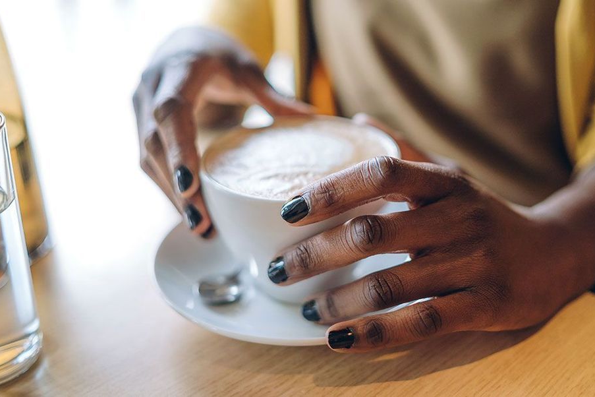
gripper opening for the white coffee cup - 9.9 cm
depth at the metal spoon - 50.2 cm
